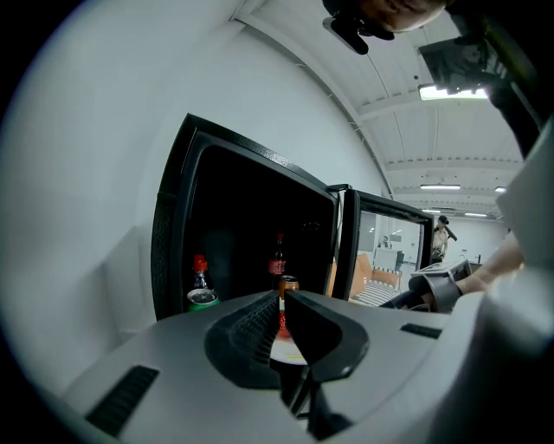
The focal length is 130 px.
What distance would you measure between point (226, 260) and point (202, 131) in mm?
382

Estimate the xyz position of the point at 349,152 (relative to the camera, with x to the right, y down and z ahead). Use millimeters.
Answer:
(969, -962, 1532)

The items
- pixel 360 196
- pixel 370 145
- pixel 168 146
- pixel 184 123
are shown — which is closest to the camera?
pixel 184 123

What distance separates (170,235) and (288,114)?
1156 millimetres

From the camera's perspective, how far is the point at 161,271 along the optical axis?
4.41 inches

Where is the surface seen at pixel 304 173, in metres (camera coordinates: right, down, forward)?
(0.050, -0.095, 0.239)

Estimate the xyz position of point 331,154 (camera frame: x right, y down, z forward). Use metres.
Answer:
(0.555, -0.713, 1.230)

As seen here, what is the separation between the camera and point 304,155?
0.975 meters

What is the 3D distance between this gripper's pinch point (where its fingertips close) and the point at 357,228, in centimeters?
25.8

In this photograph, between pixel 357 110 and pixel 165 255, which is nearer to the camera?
pixel 165 255

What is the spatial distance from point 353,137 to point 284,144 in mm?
1601

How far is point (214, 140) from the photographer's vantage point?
0.444 feet

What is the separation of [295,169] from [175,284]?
0.810 ft

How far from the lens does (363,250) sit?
32.0cm

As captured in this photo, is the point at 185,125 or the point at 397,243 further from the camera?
the point at 397,243

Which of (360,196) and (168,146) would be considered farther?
(168,146)

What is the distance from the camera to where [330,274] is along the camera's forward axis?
33.1cm

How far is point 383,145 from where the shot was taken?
6.590ft

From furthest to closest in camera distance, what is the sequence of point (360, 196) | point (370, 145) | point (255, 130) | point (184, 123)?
point (370, 145)
point (255, 130)
point (360, 196)
point (184, 123)

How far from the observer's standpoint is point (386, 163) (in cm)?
256.8

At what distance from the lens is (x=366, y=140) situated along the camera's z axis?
1.880 m

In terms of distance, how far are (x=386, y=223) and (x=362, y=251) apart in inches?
4.70

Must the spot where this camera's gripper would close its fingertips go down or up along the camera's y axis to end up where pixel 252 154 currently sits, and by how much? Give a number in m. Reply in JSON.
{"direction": "up", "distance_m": 0.147}

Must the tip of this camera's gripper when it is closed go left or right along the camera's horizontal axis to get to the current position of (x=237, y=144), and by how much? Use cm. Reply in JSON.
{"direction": "left", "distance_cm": 6.1}

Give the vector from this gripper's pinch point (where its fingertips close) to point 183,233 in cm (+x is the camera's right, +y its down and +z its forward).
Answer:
(-11.4, -4.1, 1.7)

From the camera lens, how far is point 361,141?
6.216 feet

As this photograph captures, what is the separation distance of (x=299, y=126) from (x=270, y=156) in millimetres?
1038
